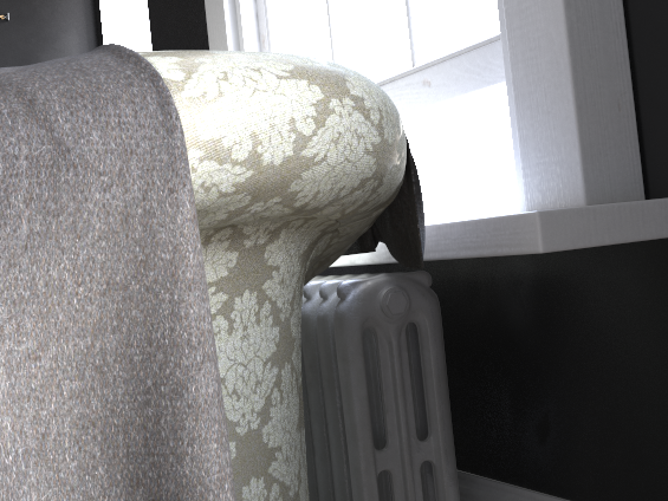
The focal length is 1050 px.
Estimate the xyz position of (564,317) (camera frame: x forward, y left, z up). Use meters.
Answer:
(2.07, -0.46, -0.13)

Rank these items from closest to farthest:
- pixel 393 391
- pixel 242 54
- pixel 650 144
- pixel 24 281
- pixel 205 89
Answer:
pixel 24 281
pixel 205 89
pixel 242 54
pixel 650 144
pixel 393 391

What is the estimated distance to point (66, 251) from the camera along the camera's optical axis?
0.99 metres

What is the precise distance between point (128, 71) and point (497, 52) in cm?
118

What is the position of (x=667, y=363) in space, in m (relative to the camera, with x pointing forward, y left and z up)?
(1.81, -0.58, -0.20)

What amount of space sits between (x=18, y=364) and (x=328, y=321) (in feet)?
4.13

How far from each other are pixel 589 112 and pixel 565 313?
0.47 m

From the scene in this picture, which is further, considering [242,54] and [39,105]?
[242,54]

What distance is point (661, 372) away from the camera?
1827 millimetres

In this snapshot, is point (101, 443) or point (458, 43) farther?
point (458, 43)

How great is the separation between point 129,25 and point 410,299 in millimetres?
3586

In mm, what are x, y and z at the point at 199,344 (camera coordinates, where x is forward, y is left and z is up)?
(1016, 127, -89)

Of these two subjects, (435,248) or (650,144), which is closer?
(650,144)

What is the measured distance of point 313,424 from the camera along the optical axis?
2280 mm

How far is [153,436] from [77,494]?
0.08 metres

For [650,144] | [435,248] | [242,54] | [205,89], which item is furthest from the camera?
[435,248]

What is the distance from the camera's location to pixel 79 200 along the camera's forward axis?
3.25ft

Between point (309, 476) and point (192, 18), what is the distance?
7.20 ft

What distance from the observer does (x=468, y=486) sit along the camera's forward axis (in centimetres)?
245

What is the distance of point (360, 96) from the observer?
49.2 inches

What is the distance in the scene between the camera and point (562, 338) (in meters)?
2.08

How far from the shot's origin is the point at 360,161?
125 cm

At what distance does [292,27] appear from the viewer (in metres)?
3.07
